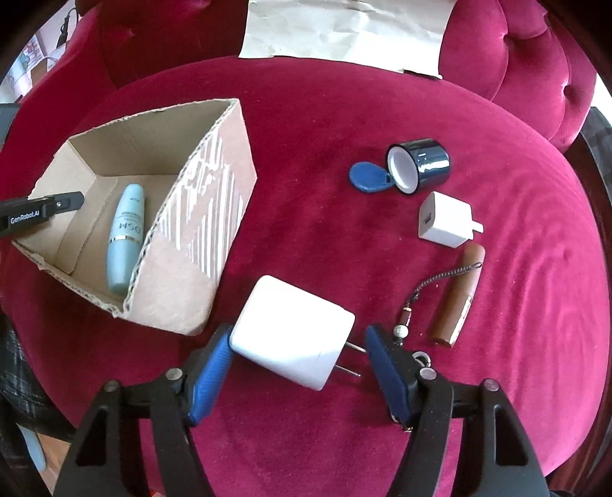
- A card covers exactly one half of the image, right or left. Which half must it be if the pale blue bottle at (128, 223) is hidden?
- left
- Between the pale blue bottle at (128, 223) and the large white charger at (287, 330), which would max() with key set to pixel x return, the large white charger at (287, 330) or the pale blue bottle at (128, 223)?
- the large white charger
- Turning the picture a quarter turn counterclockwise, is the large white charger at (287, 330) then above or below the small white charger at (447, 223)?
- below
